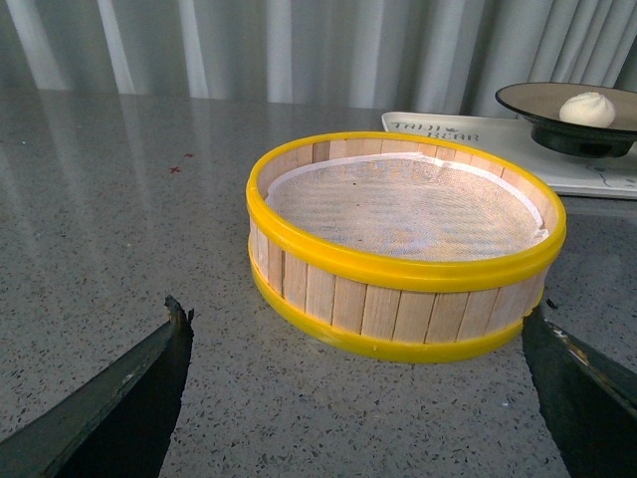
the yellow-rimmed wooden steamer basket at (x=379, y=306) L/R of the jaws: right
the yellow-rimmed wooden steamer basket at (x=379, y=306) offset from the fingertips along pointing direction: 88 millimeters
